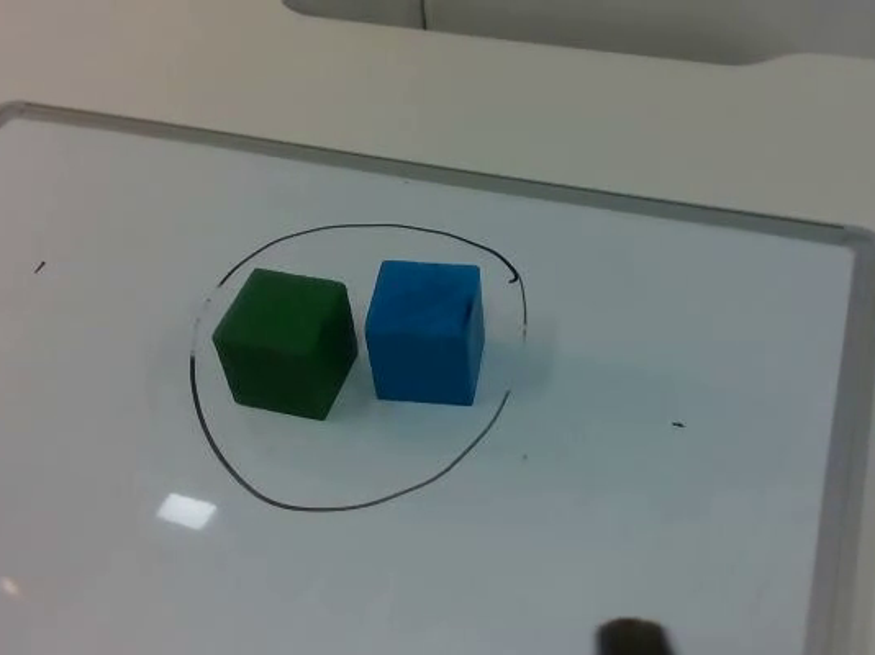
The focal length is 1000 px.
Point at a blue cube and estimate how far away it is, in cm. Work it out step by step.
Position in the image: (426, 331)
Edge pixels: (421, 402), (428, 263)
Span in pixels = sqrt((428 - 421)^2 + (402 - 263)^2) = 139 px
Real span: about 6.7 cm
Depth = focal length * real span / span in pixels = 1000 * 6.7 / 139 = 48.2 cm
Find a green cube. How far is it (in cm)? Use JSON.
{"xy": [287, 341], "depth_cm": 45.8}
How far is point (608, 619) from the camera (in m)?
0.41
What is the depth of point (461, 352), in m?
0.46
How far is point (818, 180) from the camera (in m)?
0.60
